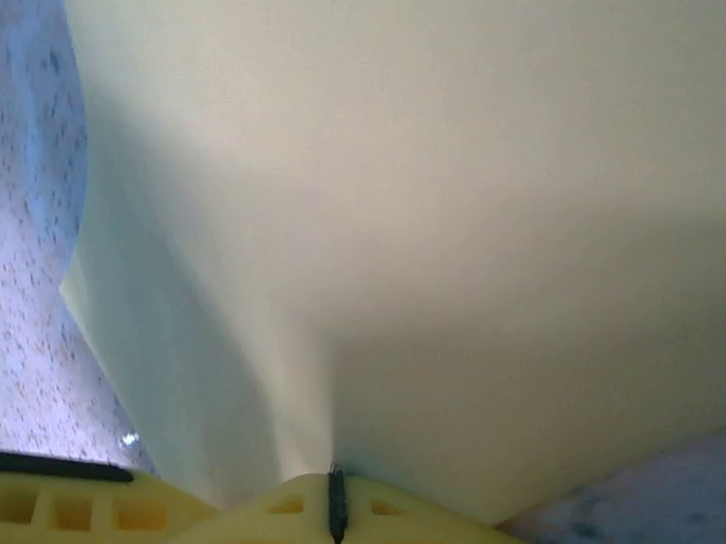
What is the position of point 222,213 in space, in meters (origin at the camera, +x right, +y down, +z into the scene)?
(-0.023, -0.010, 0.097)

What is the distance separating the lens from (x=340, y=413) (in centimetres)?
8.9

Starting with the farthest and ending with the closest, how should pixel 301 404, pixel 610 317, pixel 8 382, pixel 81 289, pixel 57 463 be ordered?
pixel 8 382, pixel 81 289, pixel 57 463, pixel 301 404, pixel 610 317

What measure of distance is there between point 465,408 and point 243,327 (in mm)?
44

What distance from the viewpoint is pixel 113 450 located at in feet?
0.535

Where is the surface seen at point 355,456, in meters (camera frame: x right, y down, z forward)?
(-0.001, 0.028, 0.090)

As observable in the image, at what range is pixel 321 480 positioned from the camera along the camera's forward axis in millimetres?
85

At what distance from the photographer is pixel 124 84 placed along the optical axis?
0.107 m

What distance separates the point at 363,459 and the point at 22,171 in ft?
0.409

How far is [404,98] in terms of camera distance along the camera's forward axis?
0.221ft

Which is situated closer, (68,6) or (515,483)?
(515,483)

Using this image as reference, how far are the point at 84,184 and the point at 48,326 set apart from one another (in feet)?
0.214

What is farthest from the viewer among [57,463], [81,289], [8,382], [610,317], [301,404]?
[8,382]

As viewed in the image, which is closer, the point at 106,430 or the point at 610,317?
the point at 610,317

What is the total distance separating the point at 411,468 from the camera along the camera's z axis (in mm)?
82

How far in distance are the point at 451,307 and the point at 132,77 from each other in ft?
0.239

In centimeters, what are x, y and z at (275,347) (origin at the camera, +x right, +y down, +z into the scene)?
(-1.4, 1.2, 9.6)

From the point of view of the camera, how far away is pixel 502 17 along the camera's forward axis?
0.189 feet

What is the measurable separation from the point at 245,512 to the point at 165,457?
0.073m

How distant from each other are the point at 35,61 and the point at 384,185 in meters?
0.102

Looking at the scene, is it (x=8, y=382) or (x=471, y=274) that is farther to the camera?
(x=8, y=382)

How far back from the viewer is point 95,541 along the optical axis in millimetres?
100

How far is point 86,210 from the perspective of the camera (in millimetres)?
133
